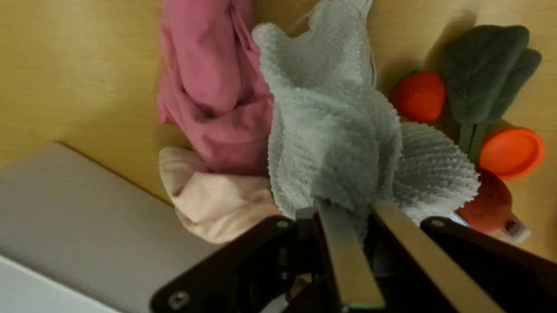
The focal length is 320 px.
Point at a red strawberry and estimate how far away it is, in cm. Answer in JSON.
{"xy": [420, 96], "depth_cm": 27.5}
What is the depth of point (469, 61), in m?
0.263
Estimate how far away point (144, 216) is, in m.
0.385
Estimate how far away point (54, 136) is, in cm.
39.6
